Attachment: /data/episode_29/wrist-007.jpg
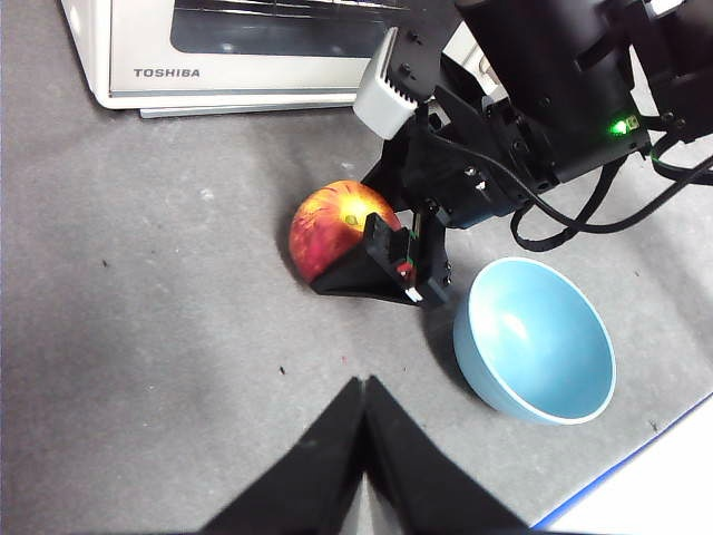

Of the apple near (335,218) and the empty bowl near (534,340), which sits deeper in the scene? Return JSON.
{"estimate": "empty bowl"}
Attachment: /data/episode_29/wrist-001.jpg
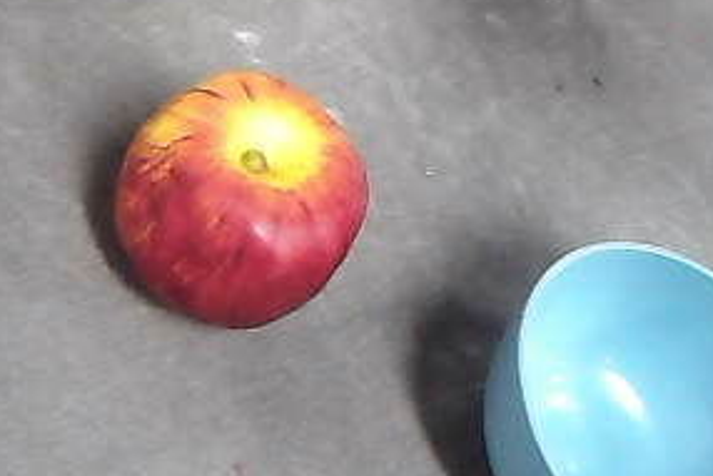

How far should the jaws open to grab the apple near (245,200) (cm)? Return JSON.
{"estimate_cm": 7.8}
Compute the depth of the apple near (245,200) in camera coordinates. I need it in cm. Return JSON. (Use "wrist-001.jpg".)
{"estimate_cm": 31.5}
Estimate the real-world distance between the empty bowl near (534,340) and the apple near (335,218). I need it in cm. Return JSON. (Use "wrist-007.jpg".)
{"estimate_cm": 19.9}
